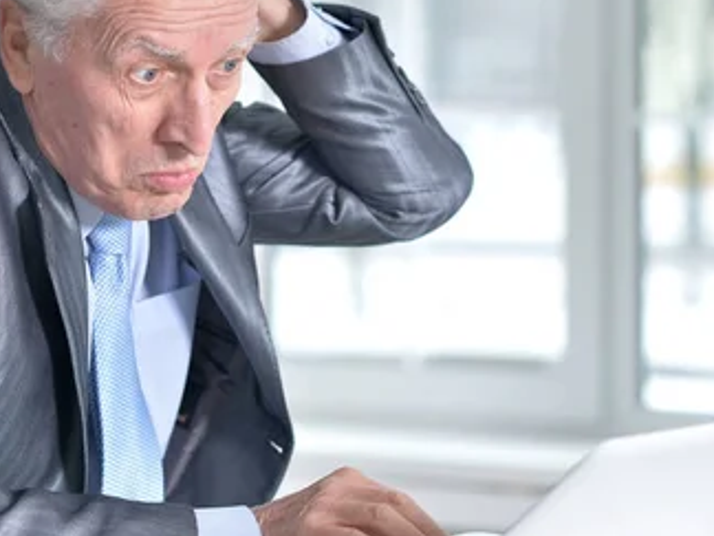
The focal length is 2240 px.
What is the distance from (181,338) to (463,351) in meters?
1.97

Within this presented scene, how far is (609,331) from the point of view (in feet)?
13.2

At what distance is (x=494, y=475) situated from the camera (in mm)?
3813

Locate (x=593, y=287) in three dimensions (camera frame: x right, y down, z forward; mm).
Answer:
(424, 36, 4003)

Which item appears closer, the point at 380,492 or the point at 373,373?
the point at 380,492

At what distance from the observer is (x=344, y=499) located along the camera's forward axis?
1.88 metres

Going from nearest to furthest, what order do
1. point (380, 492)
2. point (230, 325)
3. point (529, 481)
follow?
1. point (380, 492)
2. point (230, 325)
3. point (529, 481)

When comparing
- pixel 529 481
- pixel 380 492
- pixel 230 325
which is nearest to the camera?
pixel 380 492

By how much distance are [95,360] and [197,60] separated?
0.31m

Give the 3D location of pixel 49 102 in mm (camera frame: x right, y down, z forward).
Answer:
(-278, -150, 2028)

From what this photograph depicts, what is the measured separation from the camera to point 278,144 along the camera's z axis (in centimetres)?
249

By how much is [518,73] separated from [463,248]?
1.10ft

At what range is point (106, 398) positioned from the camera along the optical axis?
2.11m

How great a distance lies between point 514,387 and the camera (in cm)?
410

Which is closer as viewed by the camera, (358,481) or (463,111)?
(358,481)

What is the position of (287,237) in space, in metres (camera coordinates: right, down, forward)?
(-0.08, -0.03, 2.51)

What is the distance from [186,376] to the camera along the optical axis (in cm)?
228

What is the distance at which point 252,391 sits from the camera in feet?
7.48

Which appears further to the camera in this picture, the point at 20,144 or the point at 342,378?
the point at 342,378

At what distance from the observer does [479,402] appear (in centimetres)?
413

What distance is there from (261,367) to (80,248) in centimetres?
26

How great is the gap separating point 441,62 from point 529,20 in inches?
7.4

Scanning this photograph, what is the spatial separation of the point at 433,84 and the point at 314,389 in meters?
0.62
